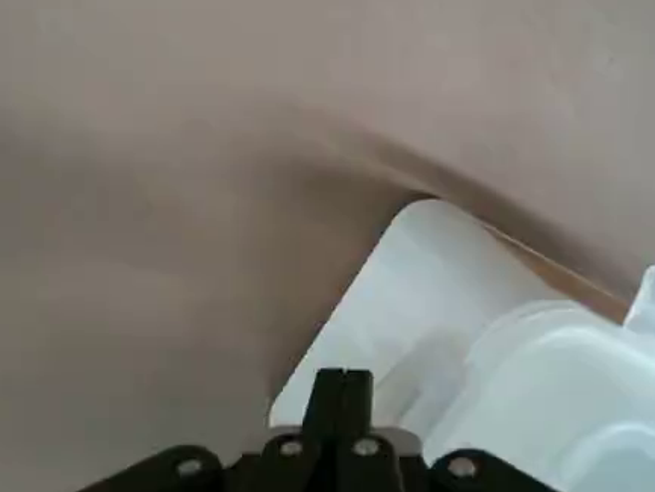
### delta depth pixel (543, 232) vs pixel (391, 318)? Use mm. Roughly is fine.
60mm behind.

### delta depth pixel (90, 356) vs pixel (52, 77)? Use mm. Roughly is fine.
47mm behind.

### distance from camera to pixel (241, 303)? Use mm. Roughly is fine.
253mm.

### How far off is pixel (620, 235) from whoever took this picture? Use mm. Roughly is fine.
Looks like 270mm.

